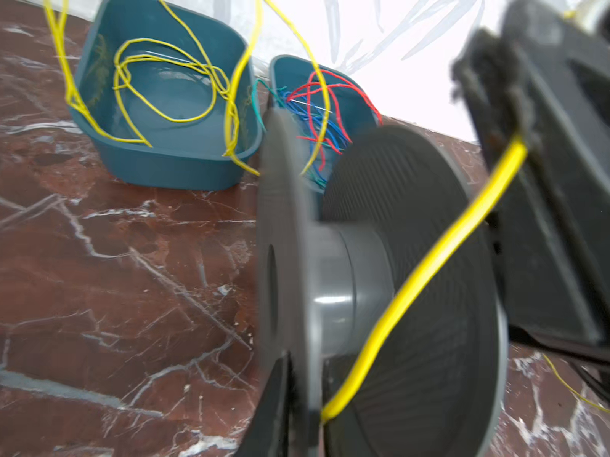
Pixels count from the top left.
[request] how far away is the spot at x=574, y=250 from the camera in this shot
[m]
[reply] Depth: 0.061 m.
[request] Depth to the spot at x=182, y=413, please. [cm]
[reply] The camera is 19.7 cm from the spot at x=182, y=413.
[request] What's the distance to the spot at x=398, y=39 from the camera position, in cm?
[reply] Around 47.2 cm.
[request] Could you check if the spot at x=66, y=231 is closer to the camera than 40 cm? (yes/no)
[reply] Yes.
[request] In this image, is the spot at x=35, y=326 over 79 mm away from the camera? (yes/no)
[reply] Yes.
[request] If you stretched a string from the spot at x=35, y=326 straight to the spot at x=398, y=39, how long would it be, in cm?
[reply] Around 61.2 cm.
